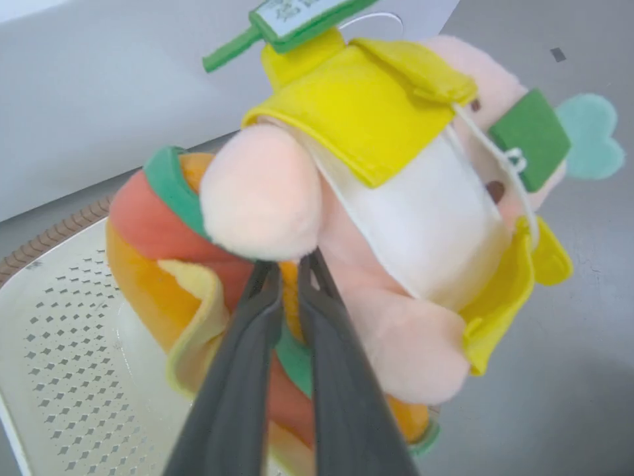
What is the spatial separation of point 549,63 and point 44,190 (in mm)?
645

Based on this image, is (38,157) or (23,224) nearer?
(38,157)

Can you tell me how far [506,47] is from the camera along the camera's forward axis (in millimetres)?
438

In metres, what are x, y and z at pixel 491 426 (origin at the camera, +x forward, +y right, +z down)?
(0.352, 0.184, 0.199)

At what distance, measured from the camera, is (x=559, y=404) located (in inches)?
14.14

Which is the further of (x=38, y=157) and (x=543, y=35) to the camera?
(x=543, y=35)

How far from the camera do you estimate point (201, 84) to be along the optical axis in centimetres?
26.1

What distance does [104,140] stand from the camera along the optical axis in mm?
282

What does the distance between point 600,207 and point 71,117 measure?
568 millimetres

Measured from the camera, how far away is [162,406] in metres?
0.319

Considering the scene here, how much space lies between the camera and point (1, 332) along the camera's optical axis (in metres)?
0.209

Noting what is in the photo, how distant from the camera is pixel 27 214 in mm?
353

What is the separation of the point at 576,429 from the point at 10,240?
67.2 cm

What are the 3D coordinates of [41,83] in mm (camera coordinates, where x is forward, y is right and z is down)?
(195, -182, -102)

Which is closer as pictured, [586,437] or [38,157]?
[38,157]

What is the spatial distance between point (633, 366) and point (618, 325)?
0.154ft

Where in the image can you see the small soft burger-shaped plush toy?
[407, 217]

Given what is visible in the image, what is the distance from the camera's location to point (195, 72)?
24.4 centimetres

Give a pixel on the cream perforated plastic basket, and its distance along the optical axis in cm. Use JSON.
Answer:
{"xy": [63, 369], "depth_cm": 24.9}
